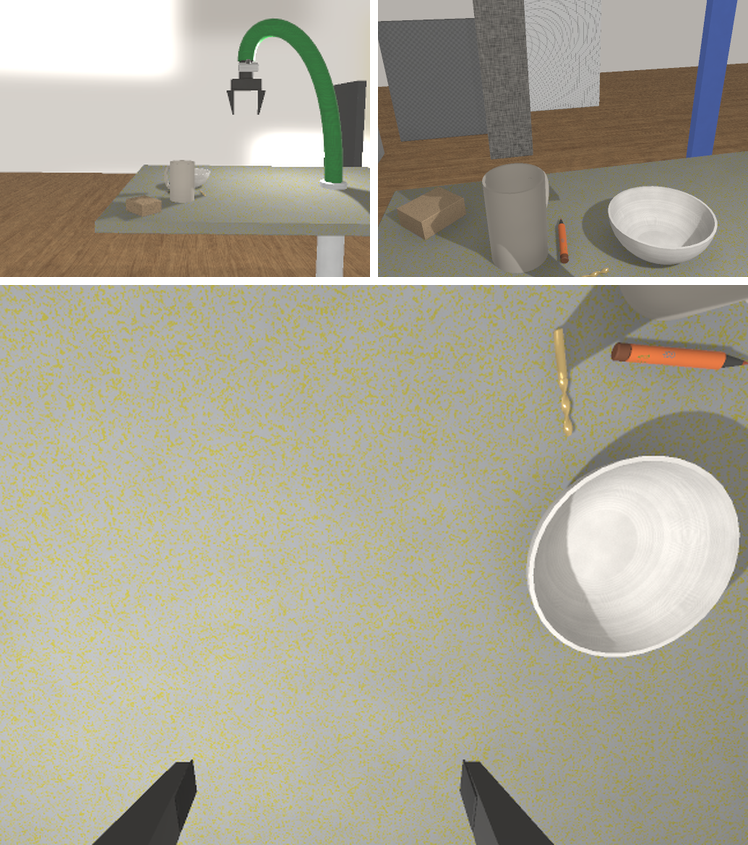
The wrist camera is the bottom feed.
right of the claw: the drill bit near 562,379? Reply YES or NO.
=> YES
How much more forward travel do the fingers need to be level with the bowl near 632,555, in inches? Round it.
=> Roughly 10 in.
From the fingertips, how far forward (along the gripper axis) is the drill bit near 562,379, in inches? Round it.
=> I'd say 10 in.
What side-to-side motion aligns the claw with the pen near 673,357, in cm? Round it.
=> Something like 22 cm right.
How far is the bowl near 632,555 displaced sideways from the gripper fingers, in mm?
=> Something like 220 mm right.
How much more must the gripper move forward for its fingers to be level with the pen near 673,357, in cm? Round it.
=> Approx. 24 cm.
